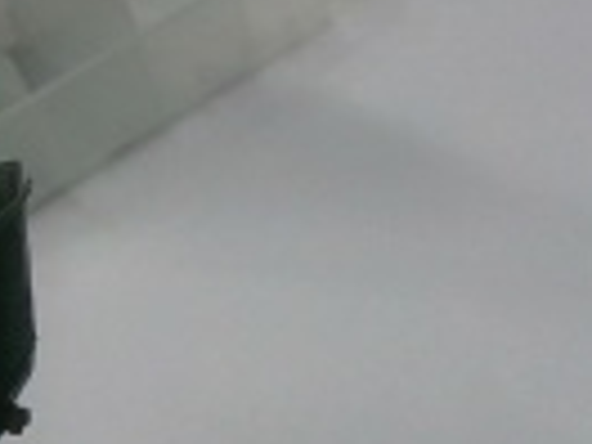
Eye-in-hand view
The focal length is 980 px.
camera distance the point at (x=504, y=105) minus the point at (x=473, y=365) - 93 mm
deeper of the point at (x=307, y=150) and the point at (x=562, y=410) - The point at (x=307, y=150)
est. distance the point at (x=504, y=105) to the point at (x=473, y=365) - 134 mm
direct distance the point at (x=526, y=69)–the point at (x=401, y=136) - 66 mm
